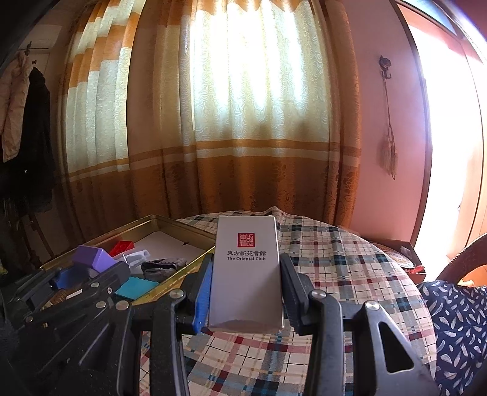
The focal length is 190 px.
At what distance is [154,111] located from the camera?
0.64 m

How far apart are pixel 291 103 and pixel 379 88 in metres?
0.45

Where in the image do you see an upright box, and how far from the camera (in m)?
[246, 274], 0.103 m

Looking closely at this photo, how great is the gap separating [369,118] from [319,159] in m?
0.35

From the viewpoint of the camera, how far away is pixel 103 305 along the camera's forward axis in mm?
64

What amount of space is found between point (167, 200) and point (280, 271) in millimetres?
801

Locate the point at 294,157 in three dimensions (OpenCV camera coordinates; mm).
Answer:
(182, -194, 664)

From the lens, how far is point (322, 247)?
318 mm

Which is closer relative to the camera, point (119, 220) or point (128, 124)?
point (128, 124)

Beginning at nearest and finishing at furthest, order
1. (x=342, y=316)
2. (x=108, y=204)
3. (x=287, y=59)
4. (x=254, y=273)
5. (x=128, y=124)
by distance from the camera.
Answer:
(x=342, y=316)
(x=254, y=273)
(x=287, y=59)
(x=128, y=124)
(x=108, y=204)

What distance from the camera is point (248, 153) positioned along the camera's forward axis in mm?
663

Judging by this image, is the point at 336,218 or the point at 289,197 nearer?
the point at 336,218

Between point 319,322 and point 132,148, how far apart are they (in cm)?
82.5

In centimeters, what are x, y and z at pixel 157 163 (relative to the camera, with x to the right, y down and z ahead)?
(-38.2, -19.9, 73.2)

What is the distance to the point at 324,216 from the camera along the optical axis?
2.146ft

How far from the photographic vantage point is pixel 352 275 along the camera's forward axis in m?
0.23

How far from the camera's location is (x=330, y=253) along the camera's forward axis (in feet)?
0.97

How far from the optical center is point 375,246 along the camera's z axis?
11.23 inches
